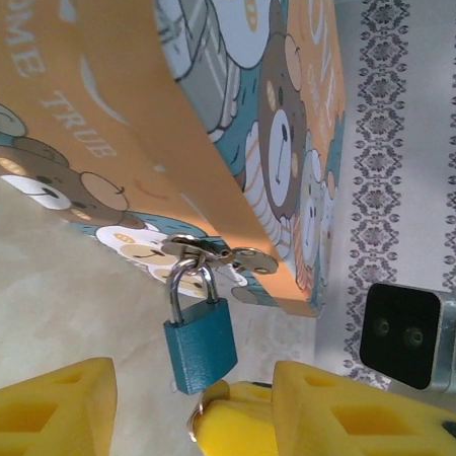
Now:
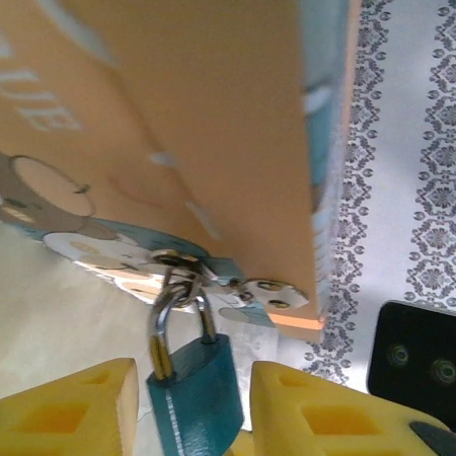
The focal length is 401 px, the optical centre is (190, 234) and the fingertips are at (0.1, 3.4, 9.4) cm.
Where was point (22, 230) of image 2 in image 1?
[82, 227]
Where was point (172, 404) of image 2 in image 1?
[180, 339]
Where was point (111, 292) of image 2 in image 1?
[147, 280]
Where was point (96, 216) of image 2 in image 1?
[130, 209]
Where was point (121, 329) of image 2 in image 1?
[155, 310]
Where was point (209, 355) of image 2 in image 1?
[210, 309]
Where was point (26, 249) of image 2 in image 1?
[85, 242]
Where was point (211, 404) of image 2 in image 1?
[209, 345]
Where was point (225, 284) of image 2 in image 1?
[221, 257]
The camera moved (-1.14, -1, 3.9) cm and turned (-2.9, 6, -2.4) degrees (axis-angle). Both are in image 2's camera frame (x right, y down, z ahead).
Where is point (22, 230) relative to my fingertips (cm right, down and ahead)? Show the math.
In image 1: (82, 227)
Lens distortion: small
Without the rotation = (82, 227) rotated by (2.9, -6, 2.4) degrees = (36, 200)
Shift in y = 200 - 230 = -30 px
Pixels from centre = 200 - 234 = -34 px
Depth = (focal length × move down - pixels from centre × move ahead) / shift = (401 × (-1) - (-34) × 3.9) / (-30) = (-401 - (-132.6)) / (-30) = -268.4 / (-30) = 8.9 cm
Right of the camera = (x - centre x) × depth / focal length = (22 - 190) × 8.9 / 401 = -3.7 cm
Down from the camera = (y - centre y) × depth / focal length = (230 - 234) × 8.9 / 401 = -0.1 cm
Offset = (right, down, depth) - fingertips = (-3.7, -0.1, 8.9) - (0.1, 3.4, 9.4) = (-3.8, -3.5, -0.5) cm
If I closed now, would that point be between the fingertips? no
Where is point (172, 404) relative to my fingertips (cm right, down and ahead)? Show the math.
In image 1: (180, 339)
Lens distortion: small
Without the rotation = (180, 339) rotated by (2.9, -6, 2.4) degrees = (134, 317)
Shift in y = 317 - 404 = -87 px
Pixels from centre = 317 - 234 = 83 px
Depth = (focal length × move down - pixels from centre × move ahead) / shift = (401 × (-1) - 83 × 3.9) / (-87) = (-401 - 323.7) / (-87) = -724.7 / (-87) = 8.3 cm
Right of the camera = (x - centre x) × depth / focal length = (172 - 190) × 8.3 / 401 = -0.4 cm
Down from the camera = (y - centre y) × depth / focal length = (404 - 234) × 8.3 / 401 = 3.5 cm
Offset = (right, down, depth) - fingertips = (-0.4, 3.5, 8.3) - (0.1, 3.4, 9.4) = (-0.5, 0.1, -1.1) cm
If I closed now, would that point be between the fingertips? yes
